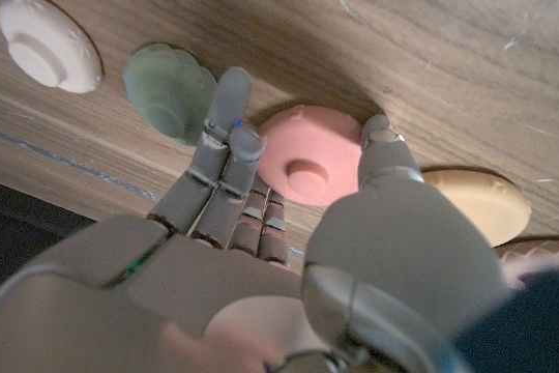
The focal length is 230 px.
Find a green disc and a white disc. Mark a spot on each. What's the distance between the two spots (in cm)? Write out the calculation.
Green disc: at (168, 91), depth ≈ 12.6 cm
White disc: at (47, 45), depth ≈ 12.7 cm
Difference in the image plane ≈ 7.1 cm
Depth difference = 12.7 - 12.6 = 0.1 cm
Straight-line distance = √(difference in the image plane² + depth difference²) = √(7.1² + 0.1²) = 7.1 cm
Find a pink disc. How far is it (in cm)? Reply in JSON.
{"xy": [310, 155], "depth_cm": 13.3}
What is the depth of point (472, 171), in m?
0.137
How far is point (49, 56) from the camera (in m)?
0.129
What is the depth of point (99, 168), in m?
0.277
